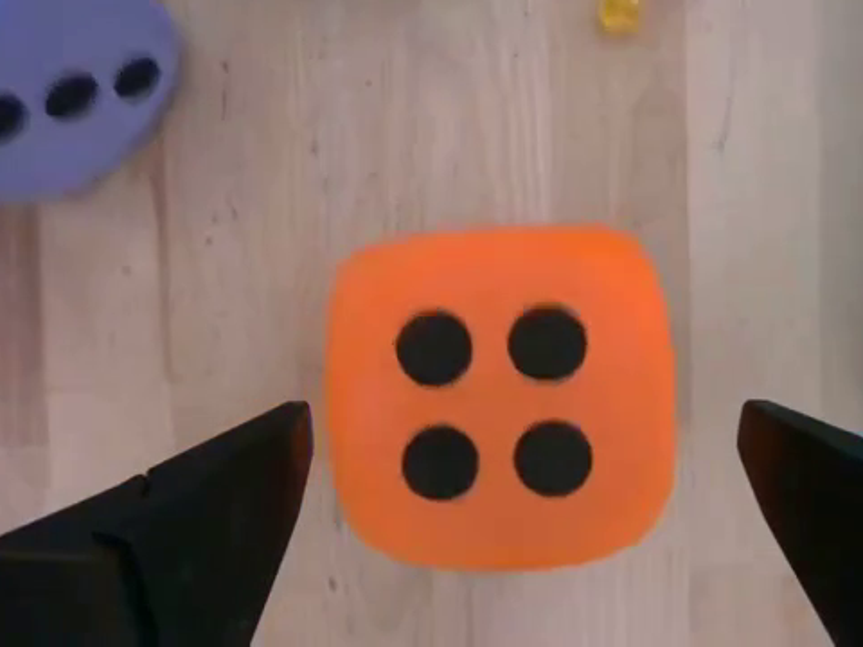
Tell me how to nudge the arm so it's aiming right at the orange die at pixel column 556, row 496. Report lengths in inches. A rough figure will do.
0 in to the right; 1 in down.
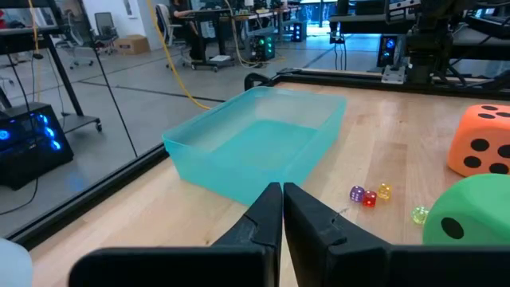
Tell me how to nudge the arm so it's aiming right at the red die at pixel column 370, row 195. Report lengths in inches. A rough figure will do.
5 in to the right; 4 in down.
